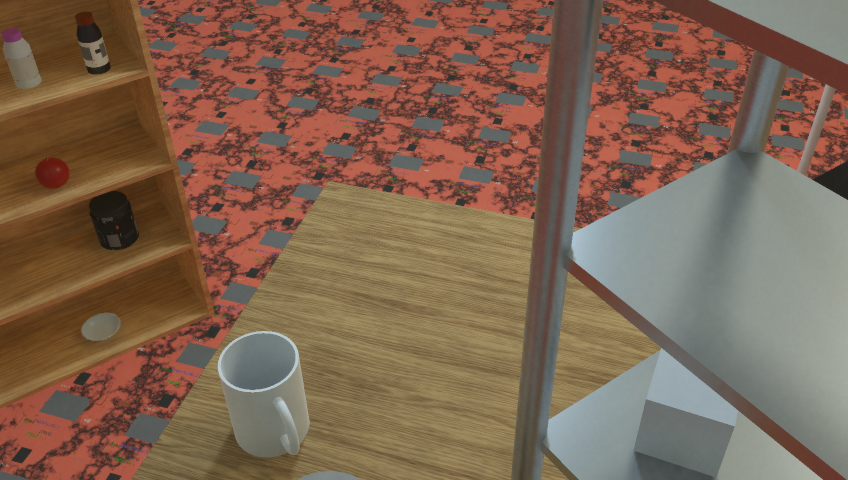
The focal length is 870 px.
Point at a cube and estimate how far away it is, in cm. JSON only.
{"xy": [684, 419], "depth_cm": 50.1}
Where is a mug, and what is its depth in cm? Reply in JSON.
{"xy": [266, 405], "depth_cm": 86.6}
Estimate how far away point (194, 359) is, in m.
1.950
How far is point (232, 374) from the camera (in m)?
0.917
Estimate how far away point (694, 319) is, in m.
0.404
